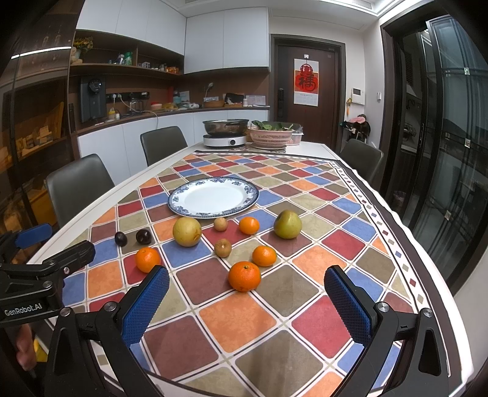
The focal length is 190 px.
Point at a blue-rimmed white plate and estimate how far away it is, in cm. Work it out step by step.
Location: (222, 196)
Edge pixels: (168, 203), (258, 191)
Span in the image = sqrt((258 - 168)^2 + (203 - 191)^2) = 91 px
Actual span: about 21.7 cm
Depth = focal length * actual span / span in the image = 190 * 21.7 / 91 = 45.3 cm
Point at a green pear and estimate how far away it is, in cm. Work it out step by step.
Location: (287, 226)
Edge pixels: (281, 238), (294, 212)
Span in the image = sqrt((294 - 281)^2 + (238 - 212)^2) = 29 px
Actual span: about 4.8 cm
Depth = focal length * actual span / span in the image = 190 * 4.8 / 29 = 31.4 cm
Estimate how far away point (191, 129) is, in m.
1.995
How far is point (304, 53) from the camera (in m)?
1.770
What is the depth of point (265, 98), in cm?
202.0
